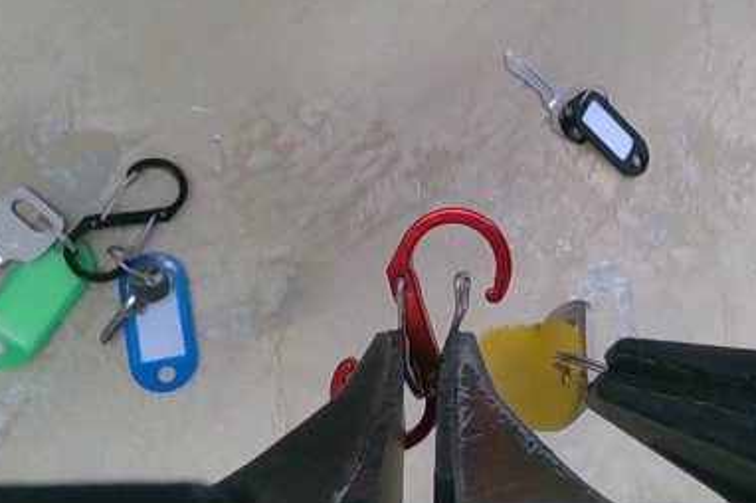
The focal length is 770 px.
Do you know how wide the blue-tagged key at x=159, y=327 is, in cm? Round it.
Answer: Close to 2 cm.
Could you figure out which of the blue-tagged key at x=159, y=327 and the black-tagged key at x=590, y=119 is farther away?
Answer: The more distant is the black-tagged key.
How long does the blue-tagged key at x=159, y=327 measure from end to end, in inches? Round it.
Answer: Roughly 2 in at its longest.
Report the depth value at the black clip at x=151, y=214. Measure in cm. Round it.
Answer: 27 cm, roughly.
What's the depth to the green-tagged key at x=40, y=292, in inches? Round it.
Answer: I'd say 10 in.
